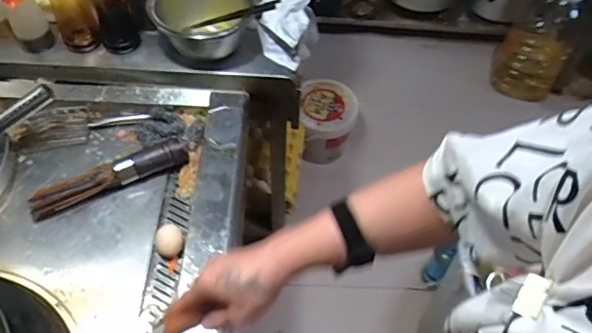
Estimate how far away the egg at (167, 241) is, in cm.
81.0
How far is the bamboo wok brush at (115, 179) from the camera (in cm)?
86.1
